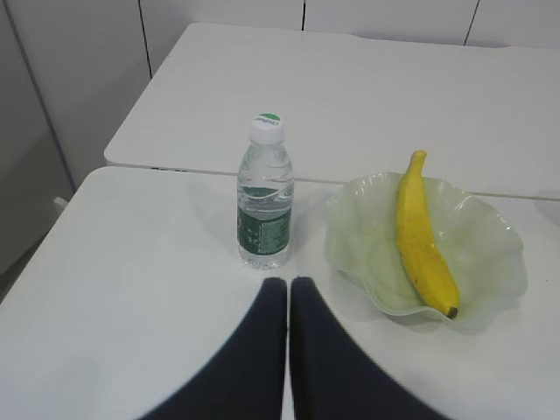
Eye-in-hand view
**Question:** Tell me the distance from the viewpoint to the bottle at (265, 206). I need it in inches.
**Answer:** 16.4 inches

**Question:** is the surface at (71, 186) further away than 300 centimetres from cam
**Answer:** no

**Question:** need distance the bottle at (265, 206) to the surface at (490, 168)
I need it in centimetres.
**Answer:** 41.6 centimetres

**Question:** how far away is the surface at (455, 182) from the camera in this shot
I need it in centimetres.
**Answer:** 62.8 centimetres

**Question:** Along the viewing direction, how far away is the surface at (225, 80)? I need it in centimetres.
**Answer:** 84.0 centimetres

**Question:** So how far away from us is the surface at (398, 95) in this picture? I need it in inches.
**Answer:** 32.7 inches

